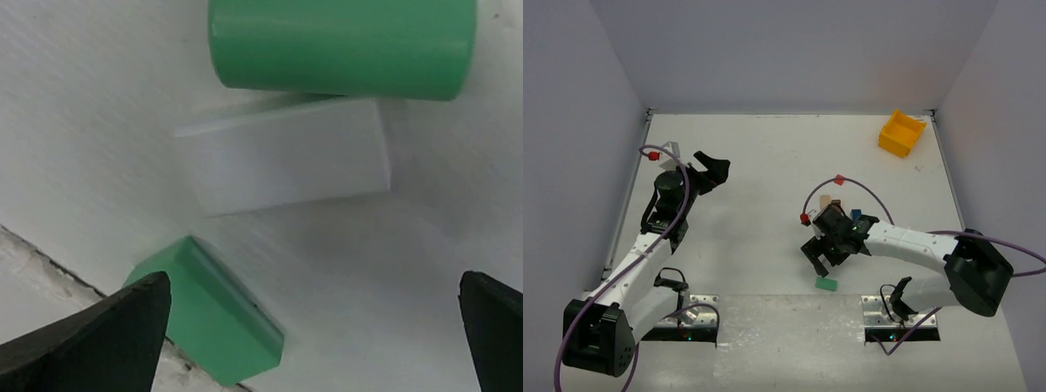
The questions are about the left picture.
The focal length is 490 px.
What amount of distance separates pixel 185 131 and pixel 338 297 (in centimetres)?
7.9

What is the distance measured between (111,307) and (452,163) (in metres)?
0.10

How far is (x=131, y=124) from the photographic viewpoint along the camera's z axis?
0.16 m

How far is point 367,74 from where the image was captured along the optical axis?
11.2 centimetres

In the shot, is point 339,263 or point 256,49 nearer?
point 256,49

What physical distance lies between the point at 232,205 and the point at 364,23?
0.247ft

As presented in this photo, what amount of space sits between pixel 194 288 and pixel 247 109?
0.208ft

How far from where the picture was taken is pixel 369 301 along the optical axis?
17.3 centimetres

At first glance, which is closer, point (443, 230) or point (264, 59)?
point (264, 59)

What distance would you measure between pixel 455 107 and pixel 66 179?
0.13 metres

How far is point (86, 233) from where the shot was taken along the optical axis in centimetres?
18.3

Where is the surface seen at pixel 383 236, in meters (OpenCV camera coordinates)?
(0.041, 0.013, 0.158)

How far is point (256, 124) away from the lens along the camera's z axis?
0.14 metres

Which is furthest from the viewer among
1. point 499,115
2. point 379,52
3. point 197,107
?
point 197,107

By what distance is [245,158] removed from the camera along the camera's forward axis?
0.15 metres

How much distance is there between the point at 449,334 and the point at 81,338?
0.428ft

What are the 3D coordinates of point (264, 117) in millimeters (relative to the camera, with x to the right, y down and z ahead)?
(1, -23, 144)

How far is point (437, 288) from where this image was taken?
0.16 metres

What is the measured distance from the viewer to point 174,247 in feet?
0.57

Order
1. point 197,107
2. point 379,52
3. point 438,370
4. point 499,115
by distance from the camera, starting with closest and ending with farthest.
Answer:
point 379,52 < point 499,115 < point 197,107 < point 438,370

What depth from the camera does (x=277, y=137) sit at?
14.5 centimetres

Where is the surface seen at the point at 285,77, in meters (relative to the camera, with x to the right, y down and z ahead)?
(0.006, -0.028, 0.117)

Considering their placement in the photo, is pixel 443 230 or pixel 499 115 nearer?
pixel 499 115
